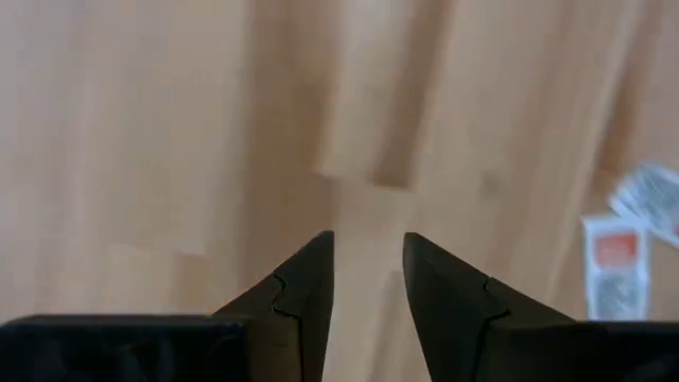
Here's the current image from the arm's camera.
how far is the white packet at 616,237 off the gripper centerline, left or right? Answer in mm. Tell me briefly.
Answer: Roughly 131 mm right.
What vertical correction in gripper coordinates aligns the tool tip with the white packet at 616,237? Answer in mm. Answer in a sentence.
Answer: It's 25 mm down in the gripper's frame.
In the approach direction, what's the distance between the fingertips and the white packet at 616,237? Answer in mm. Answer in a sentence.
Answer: I'd say 60 mm.
